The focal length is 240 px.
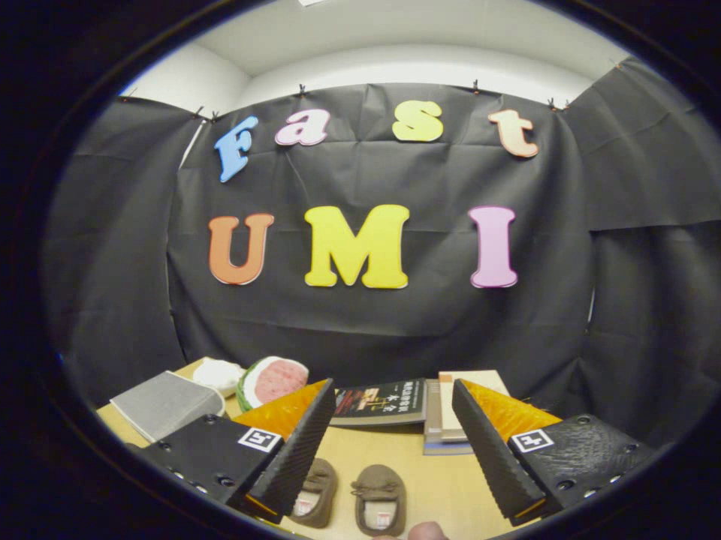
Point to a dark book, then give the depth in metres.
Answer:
(379, 401), 0.506 metres

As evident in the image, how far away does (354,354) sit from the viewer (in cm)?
80.0

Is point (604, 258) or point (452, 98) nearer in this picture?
point (604, 258)

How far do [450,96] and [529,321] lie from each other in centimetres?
111.7

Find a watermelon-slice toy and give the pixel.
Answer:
(274, 380)

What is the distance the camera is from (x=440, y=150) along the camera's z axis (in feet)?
2.449

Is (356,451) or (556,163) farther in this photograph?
(556,163)

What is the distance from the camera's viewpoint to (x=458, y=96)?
717 mm

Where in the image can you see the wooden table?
[434,479]

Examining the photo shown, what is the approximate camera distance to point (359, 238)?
80.7 centimetres

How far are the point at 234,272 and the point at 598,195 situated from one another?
1.460 metres

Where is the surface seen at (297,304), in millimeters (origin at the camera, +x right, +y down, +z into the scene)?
(-233, 139, 850)

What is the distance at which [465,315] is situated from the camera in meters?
0.730

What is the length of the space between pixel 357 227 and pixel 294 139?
0.538 meters

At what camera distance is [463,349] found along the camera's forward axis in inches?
28.92

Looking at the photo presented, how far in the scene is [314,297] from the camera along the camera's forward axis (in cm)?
84.0

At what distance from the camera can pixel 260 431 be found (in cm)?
7.2

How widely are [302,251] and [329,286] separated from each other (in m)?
0.176

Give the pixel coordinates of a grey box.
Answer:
(164, 405)

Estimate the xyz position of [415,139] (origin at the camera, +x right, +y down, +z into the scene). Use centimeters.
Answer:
(18.0, -55.8, 75.9)
